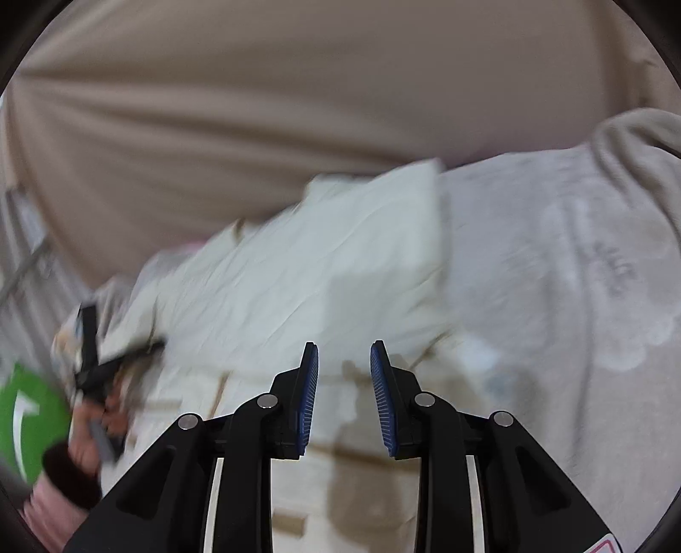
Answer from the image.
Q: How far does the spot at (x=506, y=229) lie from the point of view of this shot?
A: roughly 0.19 metres
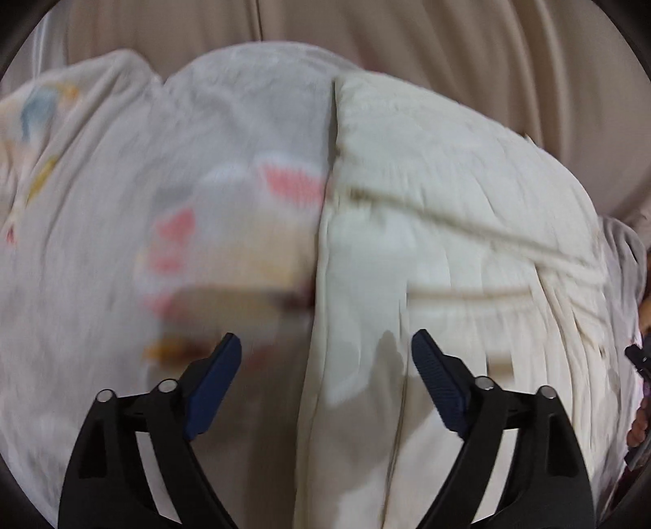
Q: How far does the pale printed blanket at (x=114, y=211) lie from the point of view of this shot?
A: roughly 0.15 metres
